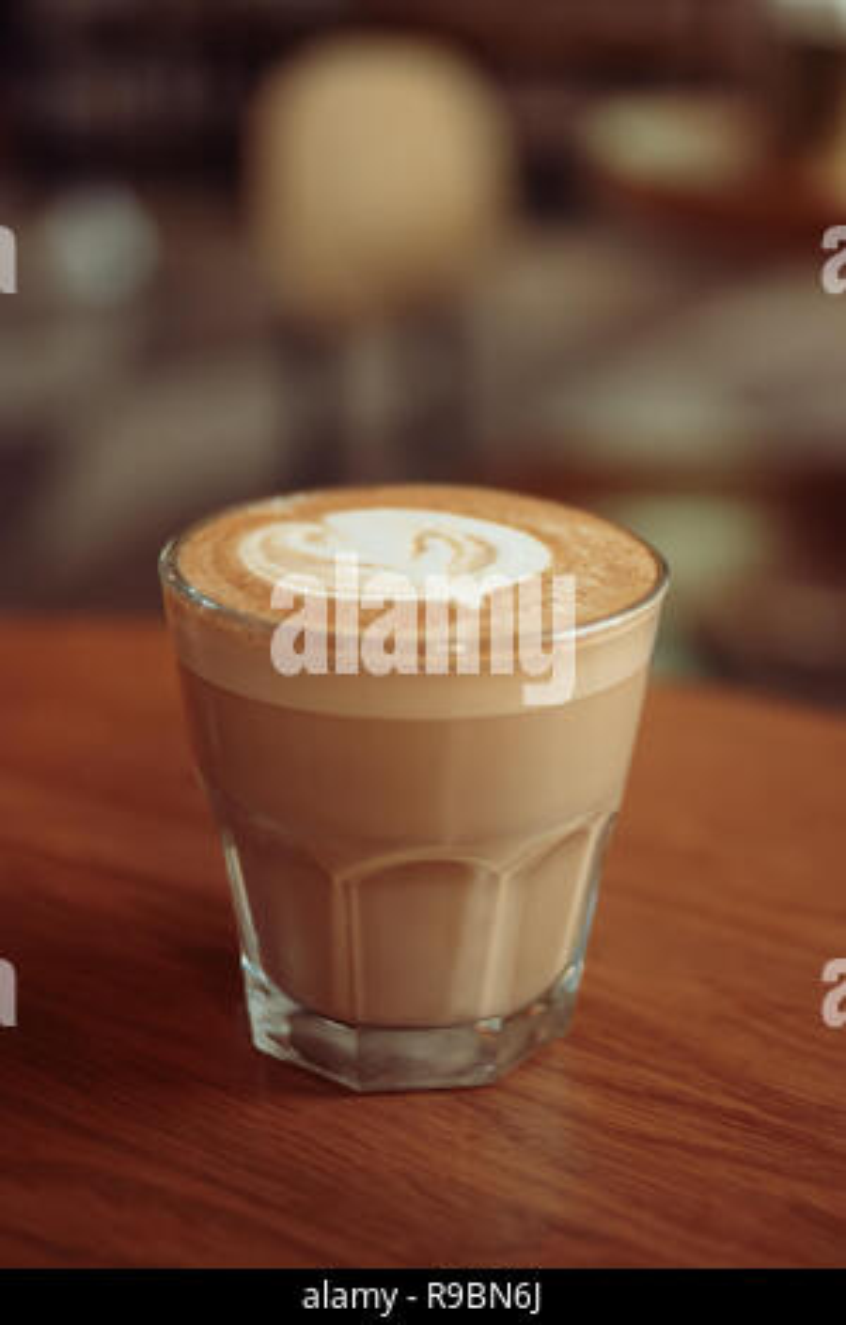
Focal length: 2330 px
Query: Would you say the coffee crema @ (x=407, y=548) or the spot at pixel (x=737, y=754) is farther from the camera?
Result: the spot at pixel (x=737, y=754)
Query: quick q: the ribbed glass base under 58 cm from the cam?
Result: yes
Query: From the camera, how far is the spot at pixel (x=771, y=827)? Give it in centimetres. Roughly is fine.
Result: approx. 47 cm
Query: Figure out whether the spot at pixel (x=111, y=771) or the latte art is nearer the camera.
Result: the latte art
Query: What's the distance between the glass of coffee @ (x=410, y=762) and the coffee crema @ (x=407, y=548)? Give it in centimetres. Roughly is fine.
Result: approx. 5 cm
